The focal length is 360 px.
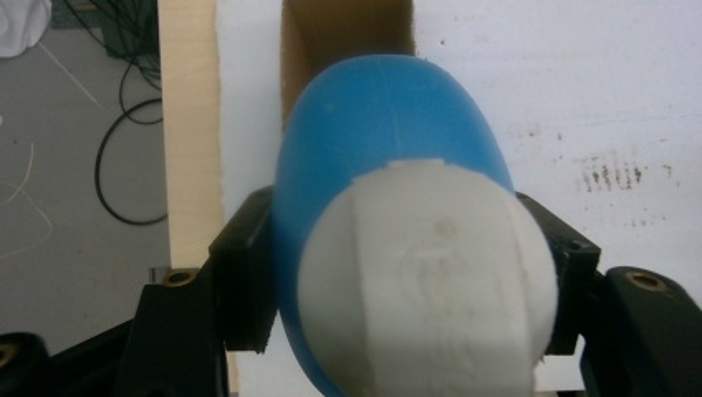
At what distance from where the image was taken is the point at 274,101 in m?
0.447

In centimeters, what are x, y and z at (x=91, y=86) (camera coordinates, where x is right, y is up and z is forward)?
(-89.7, 38.8, 123.2)

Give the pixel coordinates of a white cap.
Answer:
(426,277)

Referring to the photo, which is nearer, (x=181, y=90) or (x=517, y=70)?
(x=517, y=70)

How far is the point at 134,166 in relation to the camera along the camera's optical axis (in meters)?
1.214

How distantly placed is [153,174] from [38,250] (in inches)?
19.60

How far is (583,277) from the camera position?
75 mm

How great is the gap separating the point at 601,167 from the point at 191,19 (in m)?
0.539

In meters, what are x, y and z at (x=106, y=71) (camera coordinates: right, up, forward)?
(-0.842, 0.438, 1.227)

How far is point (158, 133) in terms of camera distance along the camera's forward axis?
3.963ft

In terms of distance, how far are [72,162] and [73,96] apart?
0.230 m

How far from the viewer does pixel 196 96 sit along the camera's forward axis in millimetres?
467

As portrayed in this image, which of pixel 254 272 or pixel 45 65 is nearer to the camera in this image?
pixel 254 272

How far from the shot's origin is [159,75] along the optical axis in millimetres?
1209

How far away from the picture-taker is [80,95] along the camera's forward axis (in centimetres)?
123.6

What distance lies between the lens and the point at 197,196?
46.7cm

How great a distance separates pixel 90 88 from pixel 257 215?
149.6 centimetres

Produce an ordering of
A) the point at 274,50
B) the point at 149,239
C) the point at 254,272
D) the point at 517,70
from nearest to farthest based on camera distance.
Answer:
the point at 254,272, the point at 517,70, the point at 274,50, the point at 149,239
